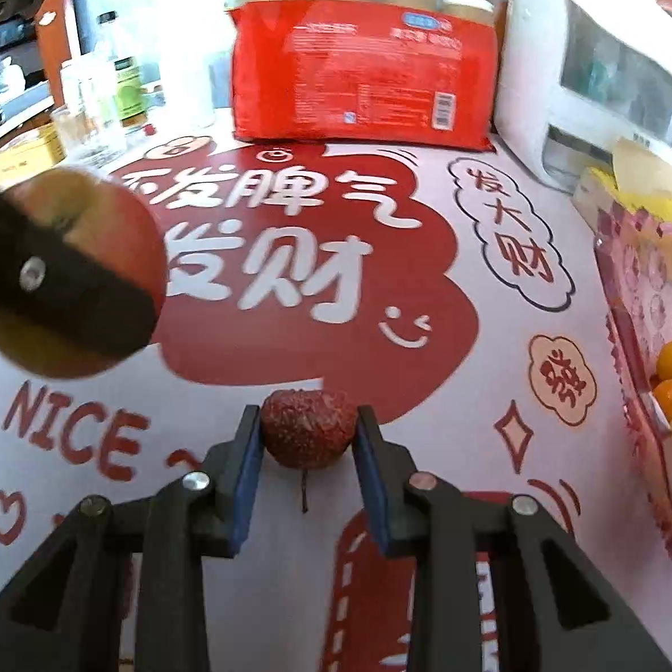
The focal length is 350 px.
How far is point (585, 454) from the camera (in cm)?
11.9
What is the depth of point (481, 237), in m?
0.222
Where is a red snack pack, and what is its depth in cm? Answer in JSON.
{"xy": [363, 82], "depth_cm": 27.0}
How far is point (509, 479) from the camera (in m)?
0.117
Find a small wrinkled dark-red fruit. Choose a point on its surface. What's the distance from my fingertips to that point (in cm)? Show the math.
Where the fingertips would meet: pixel (310, 420), depth ≈ 12.9 cm
Small wrinkled dark-red fruit: pixel (309, 428), depth ≈ 9.9 cm
Ahead = object depth − fingertip depth = 9.9 − 12.9 = -3.0 cm
Right of the fingertips ≈ 0.0 cm
Down from the fingertips ≈ -0.6 cm
Straight-line distance = √(ahead² + right² + down²) = √((-3.0)² + 0.0² + (-0.6)²) = 3.1 cm
